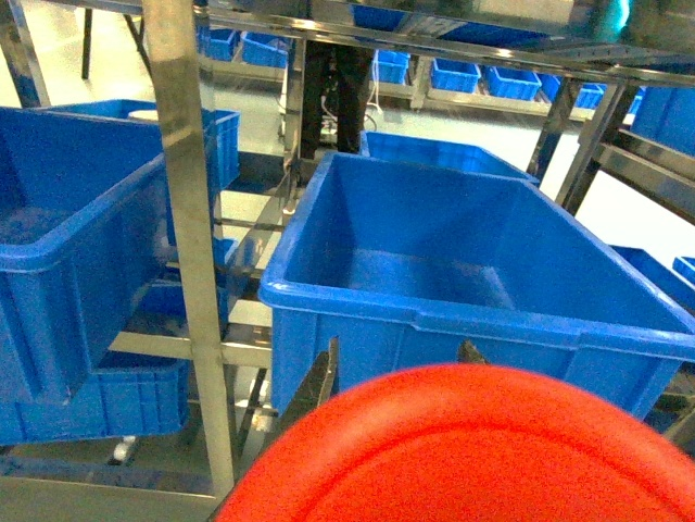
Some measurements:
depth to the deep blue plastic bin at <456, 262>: 809 mm
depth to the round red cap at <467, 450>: 66 mm
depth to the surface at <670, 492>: 63 mm
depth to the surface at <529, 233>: 682 mm
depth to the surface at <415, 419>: 68 mm
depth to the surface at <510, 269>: 735 mm
